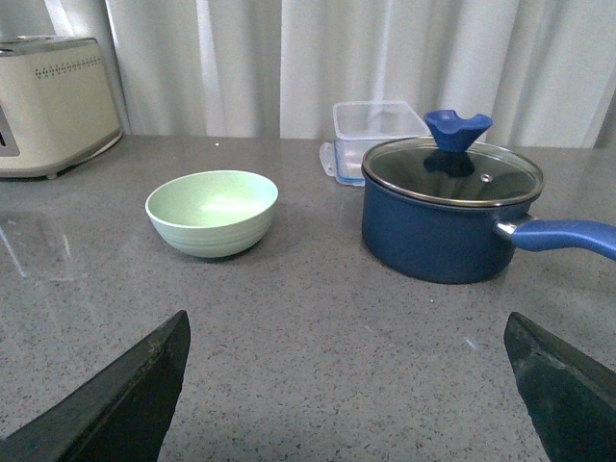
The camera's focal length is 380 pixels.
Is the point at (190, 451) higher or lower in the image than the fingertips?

The point at (190, 451) is lower in the image.

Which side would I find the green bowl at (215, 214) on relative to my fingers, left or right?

From what I can see, left.

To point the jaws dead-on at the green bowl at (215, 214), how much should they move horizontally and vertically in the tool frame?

Shift 4.6 inches to the left and 5.2 inches down.

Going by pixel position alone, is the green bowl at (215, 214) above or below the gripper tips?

In the photo, the green bowl at (215, 214) is above the gripper tips.

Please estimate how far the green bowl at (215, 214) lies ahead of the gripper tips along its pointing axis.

Estimated 12.7 inches.

